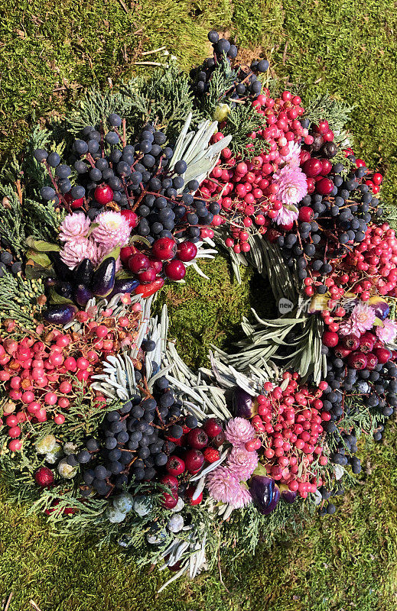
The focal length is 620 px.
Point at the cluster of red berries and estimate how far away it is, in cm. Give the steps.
Position in the image: (255, 173)
Endpoints: (226, 245), (289, 92)
Apparent size = sqrt((289 - 226)^2 + (245 - 92)^2) = 165 px
Real size: about 11.9 cm
Depth = focal length * real size / apparent size = 620 * 11.9 / 165 = 44.7 cm
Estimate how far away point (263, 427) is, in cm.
44.8
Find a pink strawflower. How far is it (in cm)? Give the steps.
Position in the image: (227, 488)
Endpoints: (209, 473), (247, 504)
Apparent size = sqrt((247 - 209)^2 + (504 - 473)^2) = 49 px
Real size: about 3.4 cm
Depth = focal length * real size / apparent size = 620 * 3.4 / 49 = 43.0 cm
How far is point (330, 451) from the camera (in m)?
0.478
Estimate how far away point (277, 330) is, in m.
0.476
